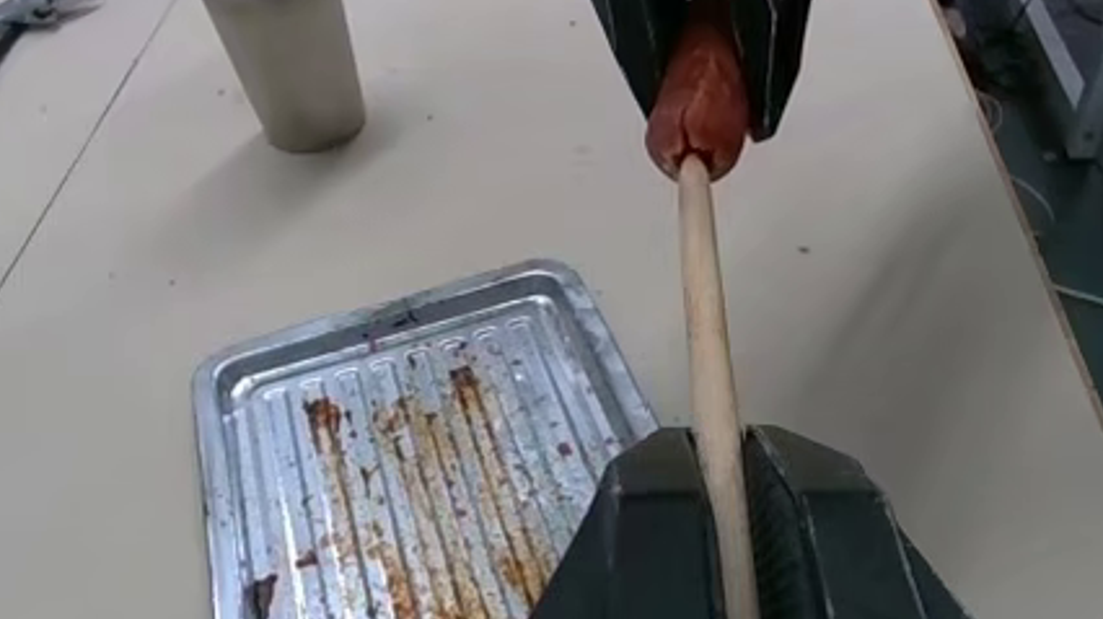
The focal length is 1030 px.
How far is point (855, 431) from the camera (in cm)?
32.6
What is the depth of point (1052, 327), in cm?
35.2
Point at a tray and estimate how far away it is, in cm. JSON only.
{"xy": [379, 599], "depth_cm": 28.8}
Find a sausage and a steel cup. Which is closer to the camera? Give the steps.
Sausage: pixel (697, 99), depth: about 15.2 cm
Steel cup: pixel (280, 29), depth: about 40.4 cm
Depths: 15.2 < 40.4
Answer: sausage
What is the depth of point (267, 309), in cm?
38.4
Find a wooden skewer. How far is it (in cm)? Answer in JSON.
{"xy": [708, 369], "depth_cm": 10.2}
